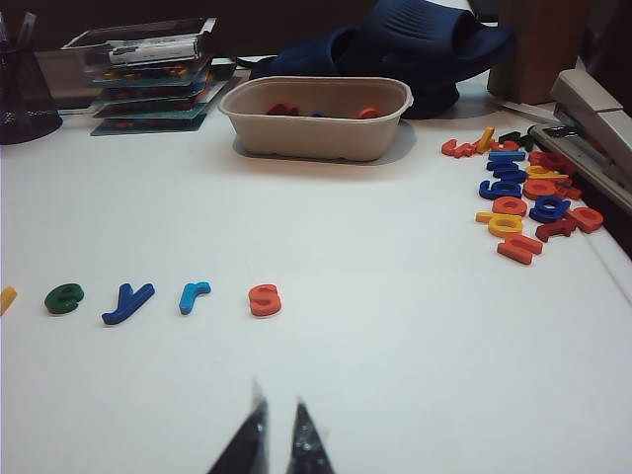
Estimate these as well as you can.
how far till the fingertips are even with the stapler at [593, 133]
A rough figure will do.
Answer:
0.30 m
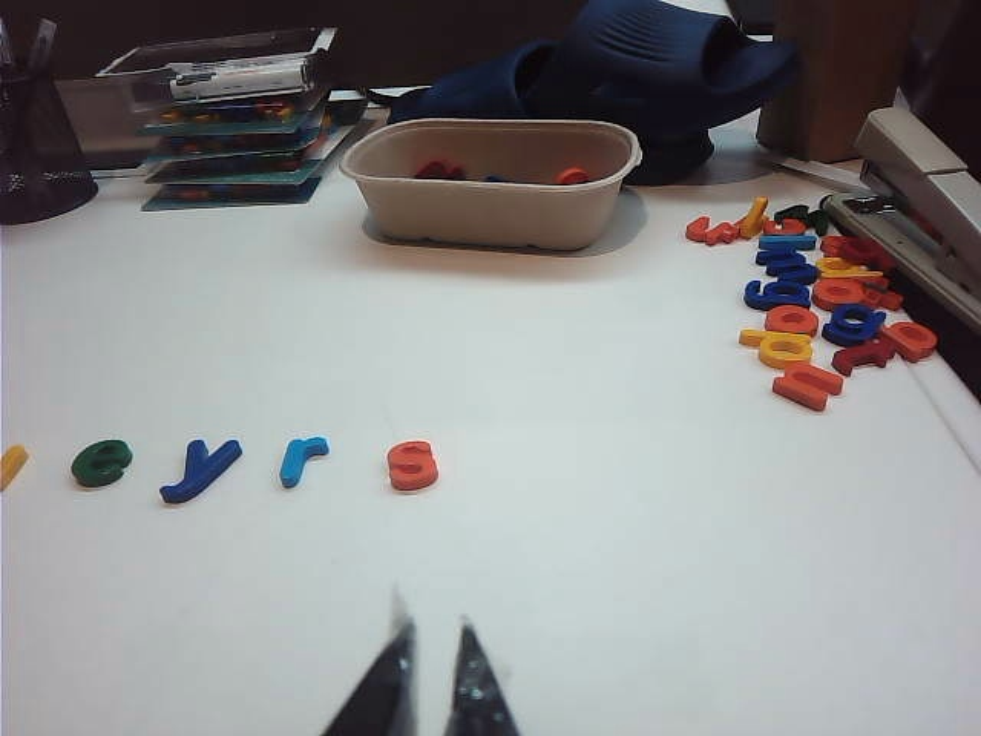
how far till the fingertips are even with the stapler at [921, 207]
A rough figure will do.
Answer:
0.31 m
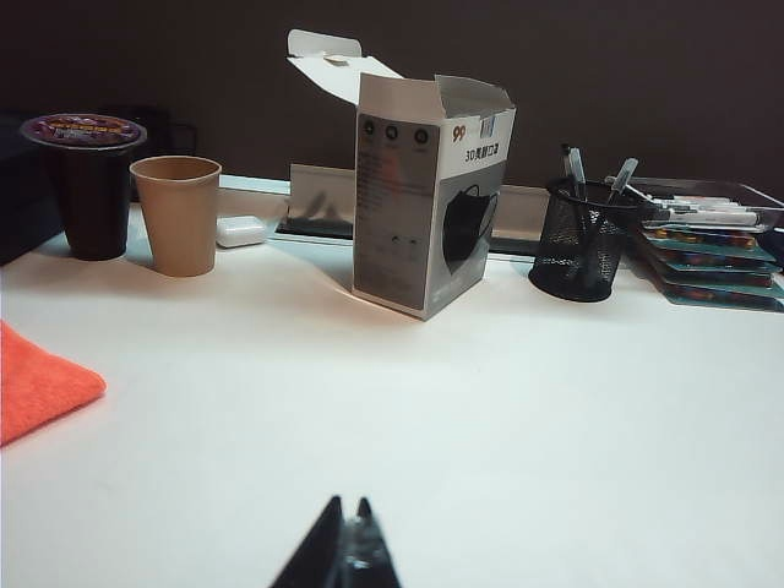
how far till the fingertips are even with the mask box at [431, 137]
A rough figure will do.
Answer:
0.35 m
